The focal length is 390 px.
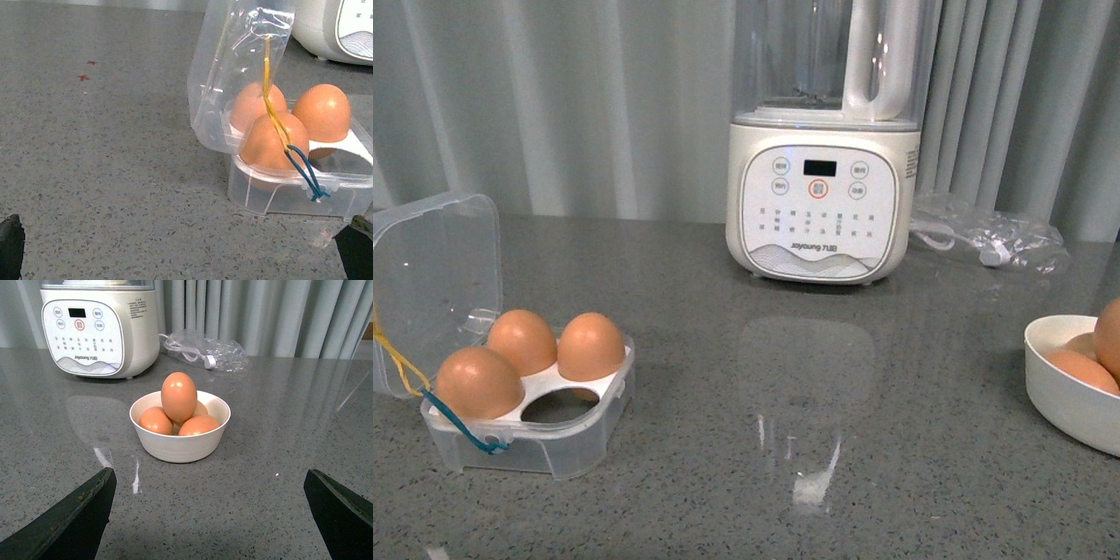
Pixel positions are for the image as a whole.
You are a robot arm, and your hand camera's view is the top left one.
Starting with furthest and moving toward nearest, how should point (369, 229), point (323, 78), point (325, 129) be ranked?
point (323, 78) → point (325, 129) → point (369, 229)

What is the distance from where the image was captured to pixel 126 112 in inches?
14.00

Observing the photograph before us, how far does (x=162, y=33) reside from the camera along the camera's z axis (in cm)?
59.4

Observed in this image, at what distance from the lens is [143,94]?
39.5 centimetres

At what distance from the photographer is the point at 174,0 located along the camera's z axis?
0.717 meters

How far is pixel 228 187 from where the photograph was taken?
0.275 m

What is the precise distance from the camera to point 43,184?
25.5cm

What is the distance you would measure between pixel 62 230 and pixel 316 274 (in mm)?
145

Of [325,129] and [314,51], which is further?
[314,51]

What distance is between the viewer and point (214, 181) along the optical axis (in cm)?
27.9

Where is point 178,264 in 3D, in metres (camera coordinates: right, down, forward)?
(-0.004, 0.068, 0.210)

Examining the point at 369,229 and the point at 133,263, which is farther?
the point at 133,263

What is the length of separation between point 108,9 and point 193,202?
544mm

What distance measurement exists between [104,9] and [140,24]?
4.44 inches

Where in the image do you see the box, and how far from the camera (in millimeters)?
[293,191], 245 millimeters

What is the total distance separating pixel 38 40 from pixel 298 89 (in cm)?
34.2

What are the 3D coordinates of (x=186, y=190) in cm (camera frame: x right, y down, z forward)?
(0.0, 3.5, 26.7)

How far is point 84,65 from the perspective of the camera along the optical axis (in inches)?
17.68
